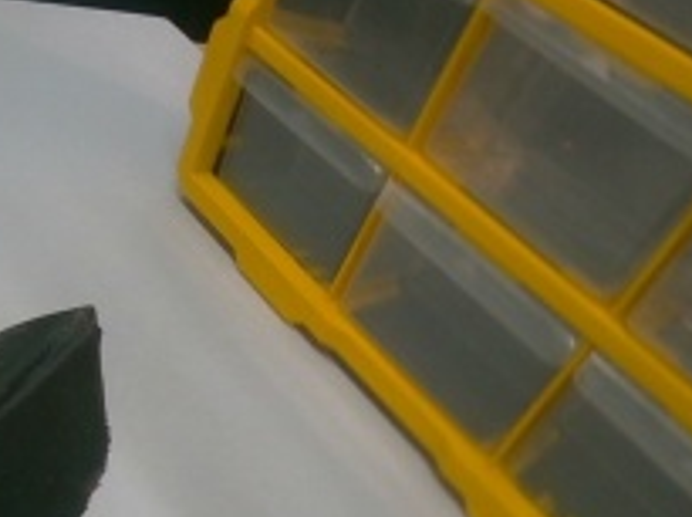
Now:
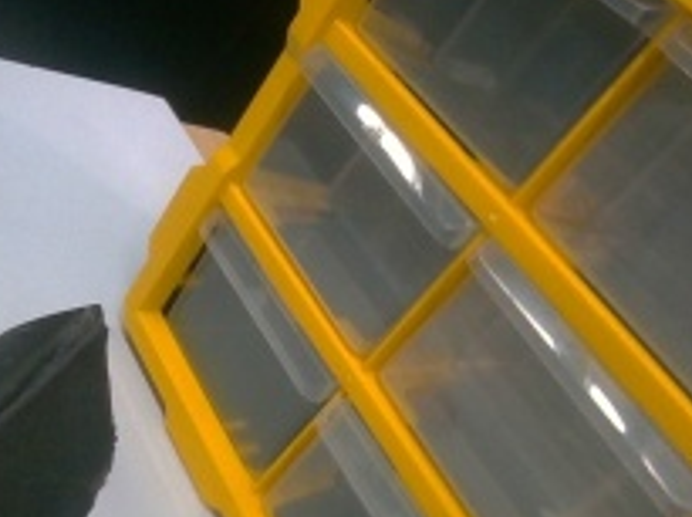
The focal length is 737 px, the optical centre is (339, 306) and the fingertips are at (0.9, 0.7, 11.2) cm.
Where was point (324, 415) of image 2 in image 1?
[382, 199]
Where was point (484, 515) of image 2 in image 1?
[542, 239]
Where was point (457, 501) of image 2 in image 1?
[515, 234]
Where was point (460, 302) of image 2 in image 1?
[487, 49]
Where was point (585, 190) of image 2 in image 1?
out of view
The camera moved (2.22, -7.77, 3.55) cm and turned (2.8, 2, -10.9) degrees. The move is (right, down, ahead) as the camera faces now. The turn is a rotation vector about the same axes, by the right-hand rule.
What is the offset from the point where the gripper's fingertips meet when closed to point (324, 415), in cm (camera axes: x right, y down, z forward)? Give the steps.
Same point in image 1: (382, 199)
Lens distortion: small
Without the rotation = (382, 199) rotated by (-2.8, -2, 10.9) degrees = (372, 243)
Shift in y = 243 − 415 = -172 px
Pixels from centre = 243 − 306 = -63 px
Depth = (focal length × move down − pixels from centre × move ahead) ÷ shift = (737 × (-7.77) − (-63) × 3.55) ÷ (-172) = (-5726.49 − (-223.65)) ÷ (-172) = -5502.84 ÷ (-172) = 32.0 cm
Right of the camera = (x − centre x) × depth ÷ focal length = (324 − 339) × 32.0 ÷ 737 = -0.7 cm
Down from the camera = (y − centre y) × depth ÷ focal length = (415 − 306) × 32.0 ÷ 737 = 4.7 cm
Offset = (right, down, depth) − fingertips = (-0.7, 4.7, 32.0) − (0.9, 0.7, 11.2) = (-1.6, 4.0, 20.8) cm
Is that point where the fingertips would close? no
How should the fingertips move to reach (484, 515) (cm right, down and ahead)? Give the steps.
Same point in image 1: (542, 239)
Lens distortion: small
Without the rotation = (542, 239) rotated by (-2.8, -2, 10.9) degrees = (520, 312)
Shift in y = 312 − 515 = -203 px
Pixels from centre = 312 − 306 = 6 px
Depth = (focal length × move down − pixels from centre × move ahead) ÷ shift = (737 × (-7.77) − 6 × 3.55) ÷ (-203) = (-5726.49 − 21.3) ÷ (-203) = -5747.79 ÷ (-203) = 28.3 cm
Right of the camera = (x − centre x) × depth ÷ focal length = (484 − 339) × 28.3 ÷ 737 = 5.6 cm
Down from the camera = (y − centre y) × depth ÷ focal length = (515 − 306) × 28.3 ÷ 737 = 8.0 cm
Offset = (right, down, depth) − fingertips = (5.6, 8.0, 28.3) − (0.9, 0.7, 11.2) = (4.7, 7.3, 17.1) cm
Is that point where the fingertips would close? no
